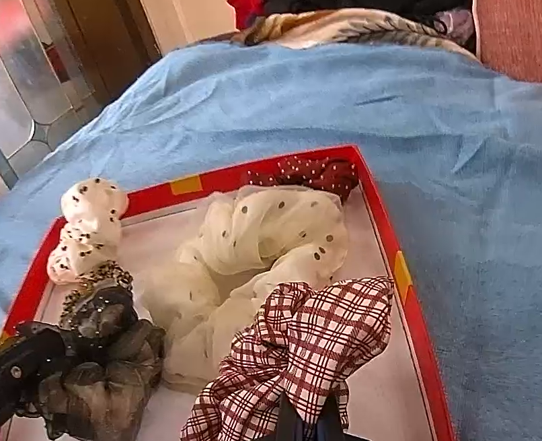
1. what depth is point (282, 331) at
Roughly 133 mm from the viewpoint.
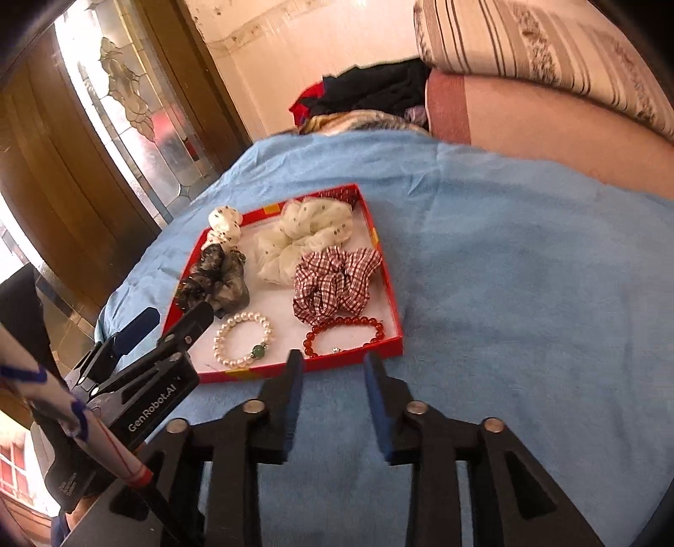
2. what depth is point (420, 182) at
Roughly 353 mm from the viewpoint.
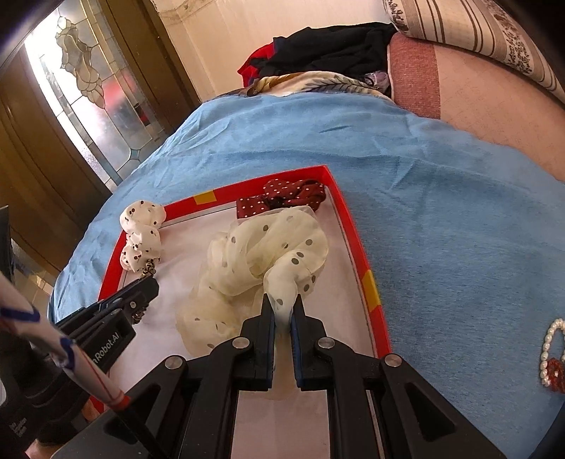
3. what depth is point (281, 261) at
Roughly 121 mm from the viewpoint.
